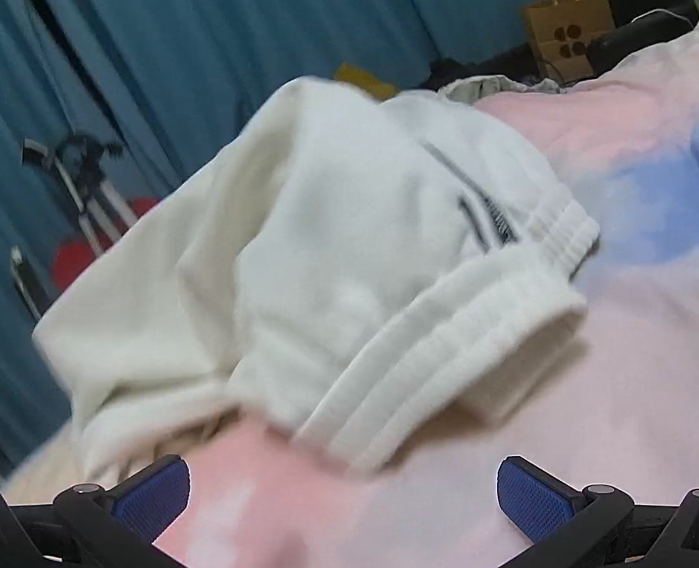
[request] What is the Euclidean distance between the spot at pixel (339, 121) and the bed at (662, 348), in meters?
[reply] ~0.19 meters.
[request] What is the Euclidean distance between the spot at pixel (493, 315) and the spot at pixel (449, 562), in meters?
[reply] ~0.10 meters.
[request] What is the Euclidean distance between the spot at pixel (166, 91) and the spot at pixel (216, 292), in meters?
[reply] ~1.34 meters.
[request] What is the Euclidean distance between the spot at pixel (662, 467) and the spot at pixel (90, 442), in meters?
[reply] ~0.36 meters.
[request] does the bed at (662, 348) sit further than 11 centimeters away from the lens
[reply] Yes.
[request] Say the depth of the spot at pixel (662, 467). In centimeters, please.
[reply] ~14 centimeters.
